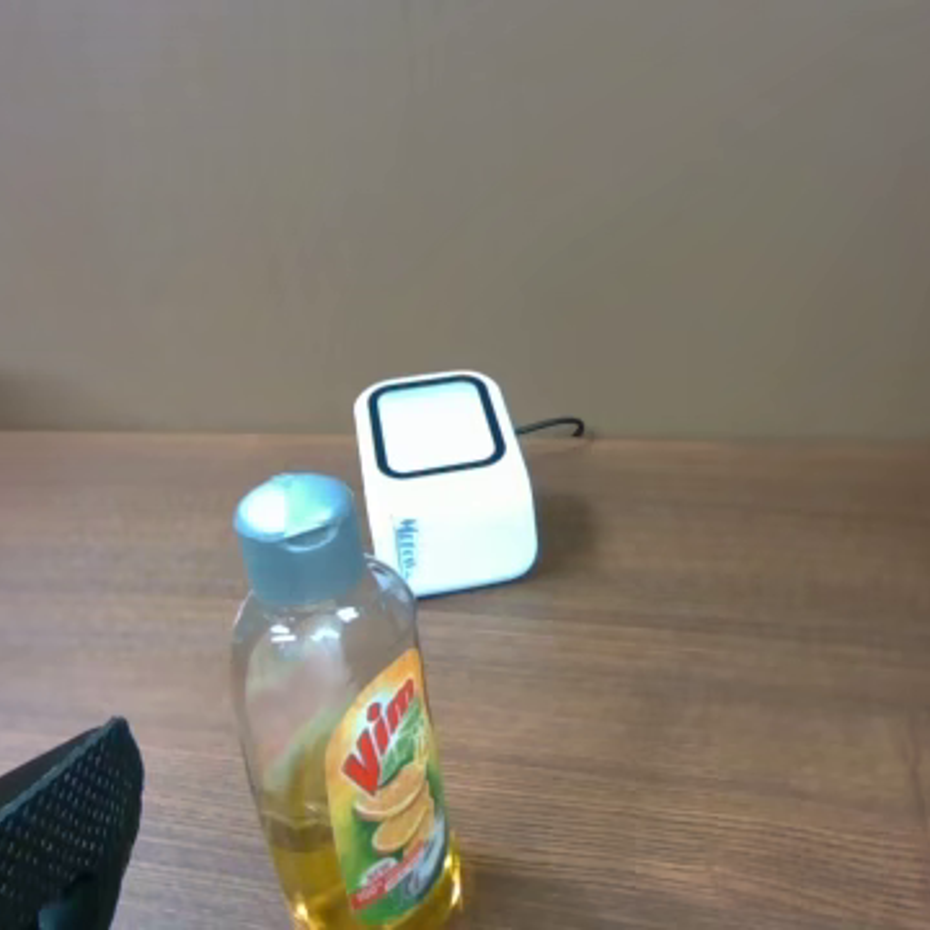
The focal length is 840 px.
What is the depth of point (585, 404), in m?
0.64
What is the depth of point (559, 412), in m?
0.64
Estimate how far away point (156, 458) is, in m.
0.67
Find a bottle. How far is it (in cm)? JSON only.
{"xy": [326, 647], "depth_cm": 22.9}
